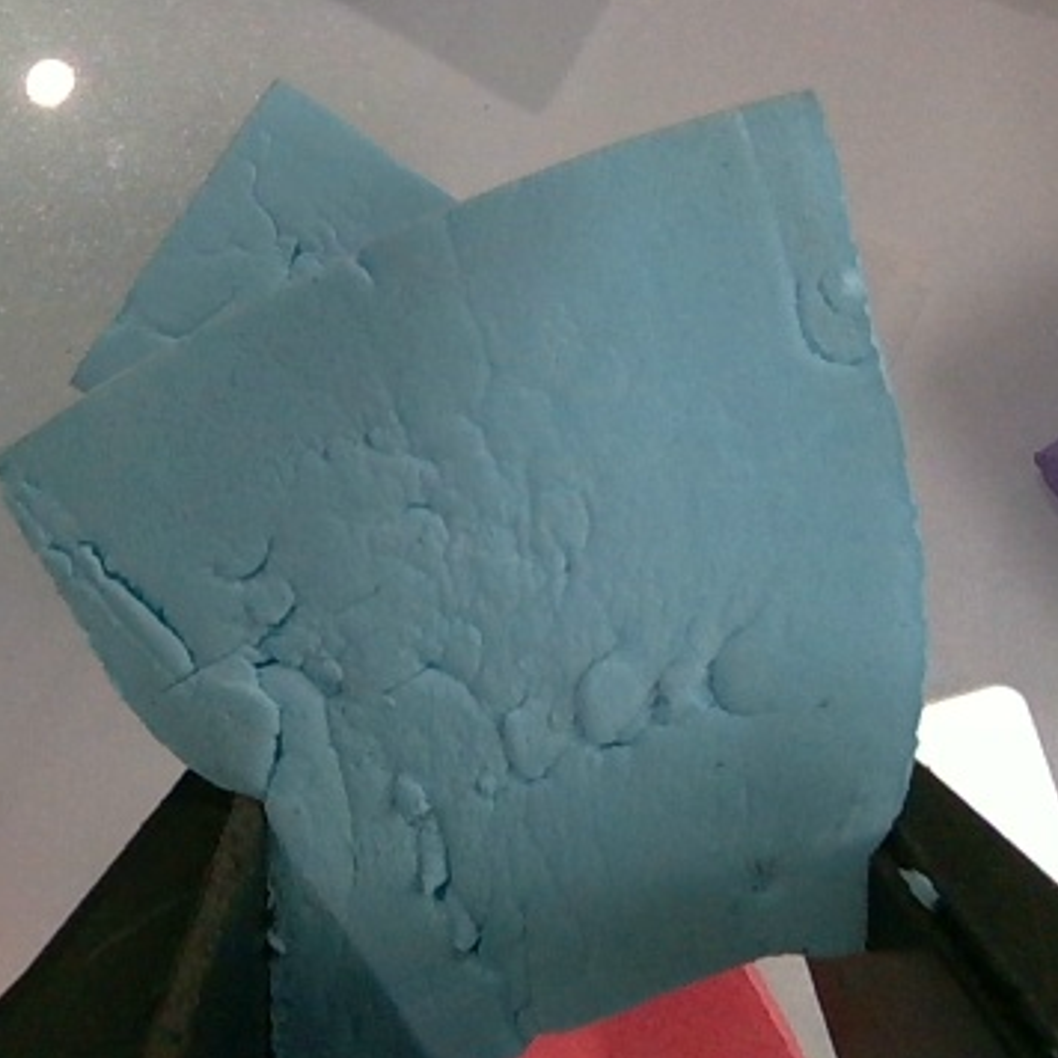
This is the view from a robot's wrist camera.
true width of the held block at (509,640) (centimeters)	5.5
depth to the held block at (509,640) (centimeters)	8.3
